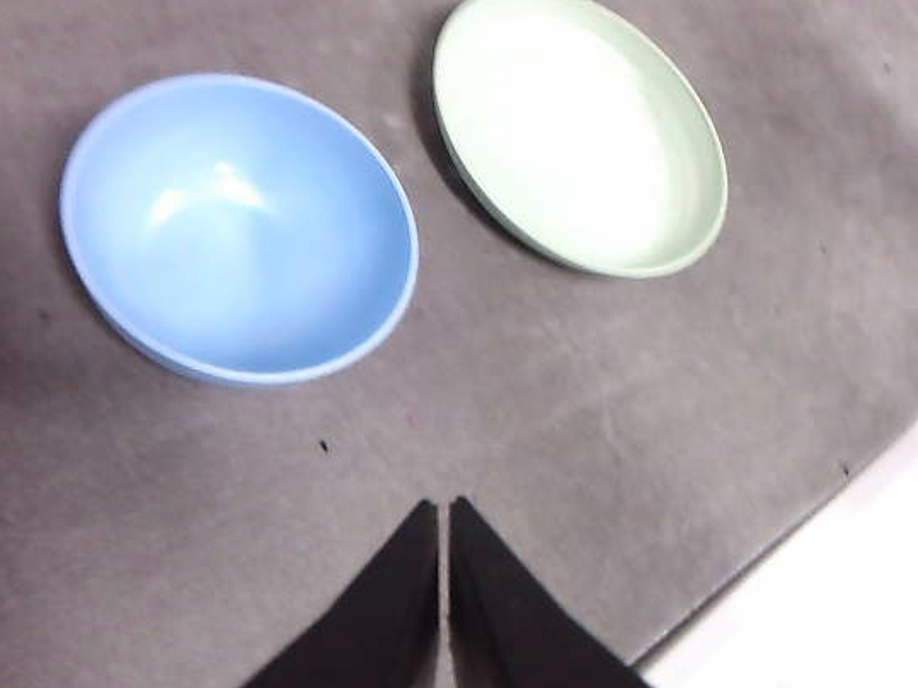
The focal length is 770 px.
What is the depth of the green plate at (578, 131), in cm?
44.3
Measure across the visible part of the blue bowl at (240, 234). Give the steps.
Real size ≈ 13.8 cm
Edges: (63, 229), (414, 229)
Size in pixels = 414 − 63 = 351 px
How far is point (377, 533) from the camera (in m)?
0.33
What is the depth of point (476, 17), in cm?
45.2
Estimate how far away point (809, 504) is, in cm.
44.2
